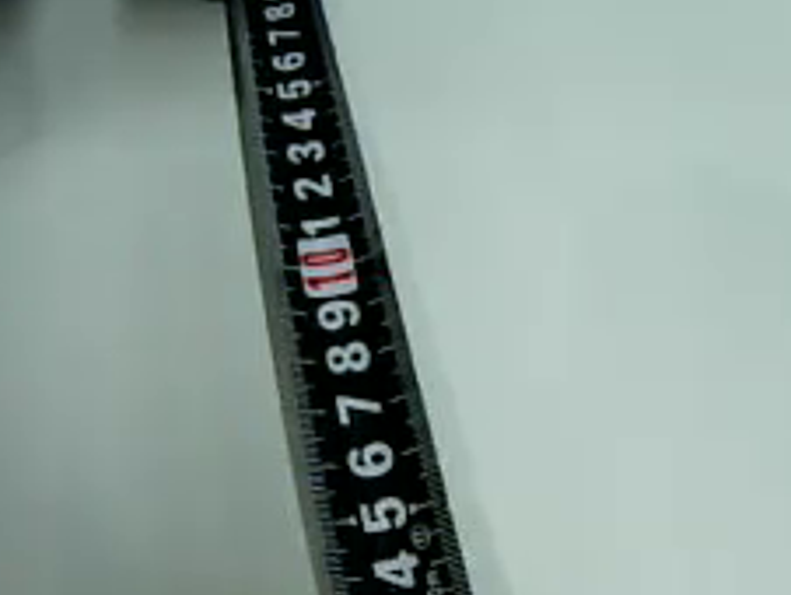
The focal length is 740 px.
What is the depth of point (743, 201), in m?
0.161
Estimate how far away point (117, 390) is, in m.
0.147
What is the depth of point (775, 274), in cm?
15.5
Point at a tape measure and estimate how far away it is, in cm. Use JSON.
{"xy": [372, 498], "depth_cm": 11.9}
